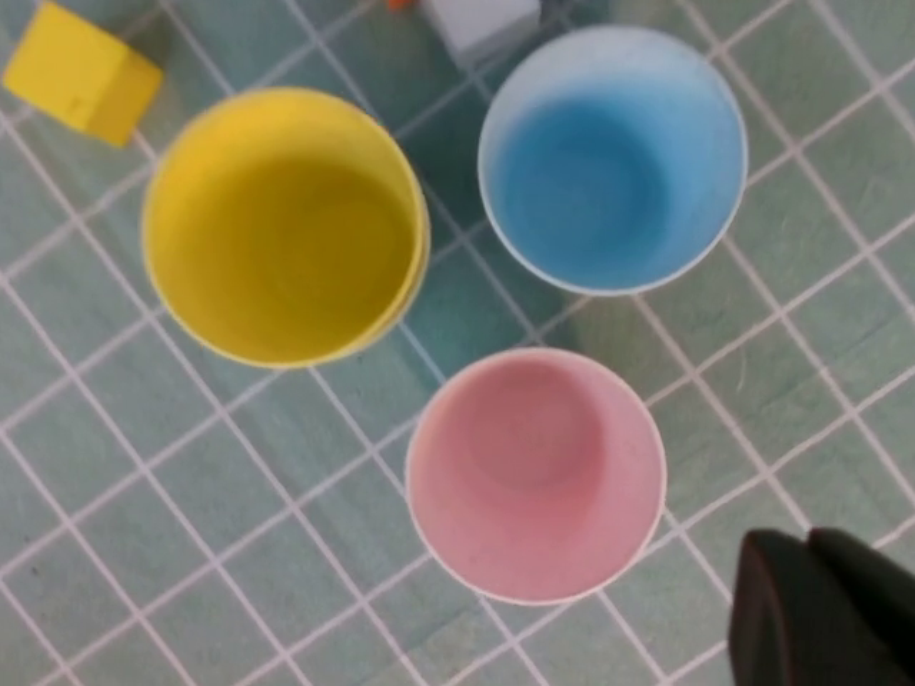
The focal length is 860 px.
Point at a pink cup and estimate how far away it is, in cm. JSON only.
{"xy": [536, 473], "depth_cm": 32.2}
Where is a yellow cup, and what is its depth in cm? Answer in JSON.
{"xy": [288, 223], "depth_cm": 31.2}
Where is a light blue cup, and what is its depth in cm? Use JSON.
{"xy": [614, 159], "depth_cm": 31.4}
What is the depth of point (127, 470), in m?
0.336
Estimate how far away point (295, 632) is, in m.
0.336
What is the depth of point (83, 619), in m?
0.342
